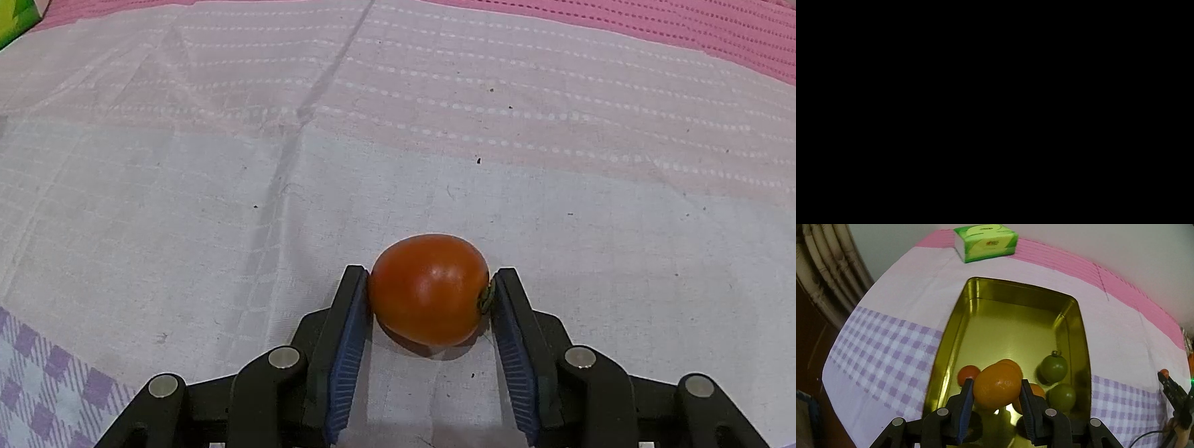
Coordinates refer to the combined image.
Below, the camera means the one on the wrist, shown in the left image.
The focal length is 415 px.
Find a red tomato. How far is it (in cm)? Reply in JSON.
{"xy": [429, 288], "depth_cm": 10.3}
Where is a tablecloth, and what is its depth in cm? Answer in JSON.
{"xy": [363, 134], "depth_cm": 16.9}
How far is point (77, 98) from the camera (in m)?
0.190
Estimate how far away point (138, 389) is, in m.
0.097
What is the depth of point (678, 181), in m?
0.161
